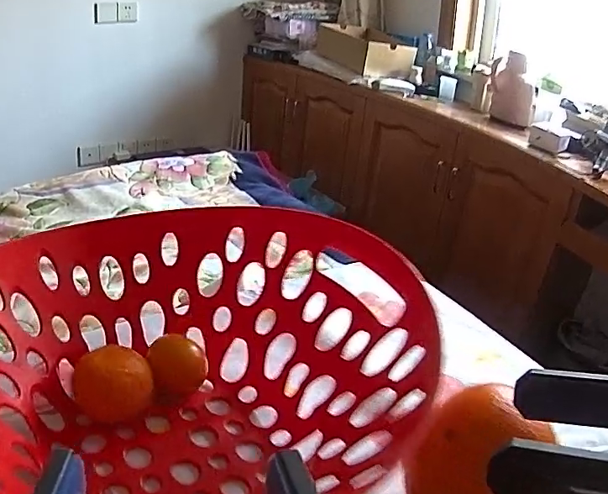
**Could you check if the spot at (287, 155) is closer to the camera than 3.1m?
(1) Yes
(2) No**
(1) Yes

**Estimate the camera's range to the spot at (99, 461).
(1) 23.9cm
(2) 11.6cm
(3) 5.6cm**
(1) 23.9cm

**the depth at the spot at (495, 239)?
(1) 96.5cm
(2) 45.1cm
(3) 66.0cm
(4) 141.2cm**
(4) 141.2cm

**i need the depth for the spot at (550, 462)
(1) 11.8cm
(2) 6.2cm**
(1) 11.8cm

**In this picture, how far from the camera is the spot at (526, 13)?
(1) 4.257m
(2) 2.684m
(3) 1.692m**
(3) 1.692m

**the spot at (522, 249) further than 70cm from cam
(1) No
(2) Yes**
(2) Yes

